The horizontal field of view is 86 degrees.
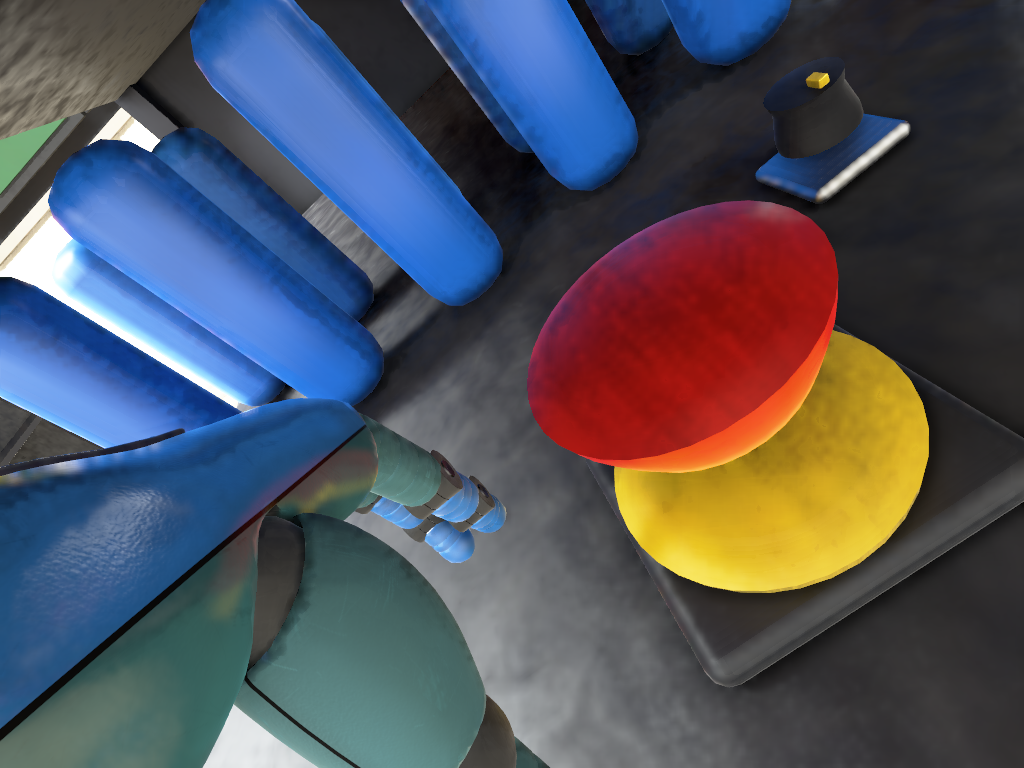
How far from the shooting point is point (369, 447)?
0.122 meters

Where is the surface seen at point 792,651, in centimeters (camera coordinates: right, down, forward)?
(9.8, 9.4, 19.2)

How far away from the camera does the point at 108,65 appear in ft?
2.969

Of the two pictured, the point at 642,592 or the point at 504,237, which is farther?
the point at 504,237

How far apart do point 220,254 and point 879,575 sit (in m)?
0.440

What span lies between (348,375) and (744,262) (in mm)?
391

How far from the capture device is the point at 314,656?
0.074 m

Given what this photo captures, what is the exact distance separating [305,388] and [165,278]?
0.136 meters

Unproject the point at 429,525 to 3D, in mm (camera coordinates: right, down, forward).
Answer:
(-30, 52, 200)

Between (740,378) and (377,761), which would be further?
(740,378)

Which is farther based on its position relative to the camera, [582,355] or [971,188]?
[971,188]

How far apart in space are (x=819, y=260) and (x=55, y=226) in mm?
4479

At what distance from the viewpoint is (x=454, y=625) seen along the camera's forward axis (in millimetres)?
92

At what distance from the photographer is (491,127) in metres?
0.800

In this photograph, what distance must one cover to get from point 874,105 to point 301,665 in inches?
16.01

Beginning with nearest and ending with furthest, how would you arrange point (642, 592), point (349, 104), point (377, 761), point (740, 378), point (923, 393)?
1. point (377, 761)
2. point (740, 378)
3. point (923, 393)
4. point (642, 592)
5. point (349, 104)

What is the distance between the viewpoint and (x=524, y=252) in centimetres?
50.0

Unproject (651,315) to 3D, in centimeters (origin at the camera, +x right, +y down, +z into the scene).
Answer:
(4.3, -2.1, 16.7)

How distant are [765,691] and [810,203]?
0.841ft

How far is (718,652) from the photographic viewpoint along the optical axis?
0.190 metres

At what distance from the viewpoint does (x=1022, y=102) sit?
26.4cm

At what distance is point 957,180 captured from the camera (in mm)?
262

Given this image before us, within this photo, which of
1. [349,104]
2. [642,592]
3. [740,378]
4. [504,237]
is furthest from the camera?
[504,237]
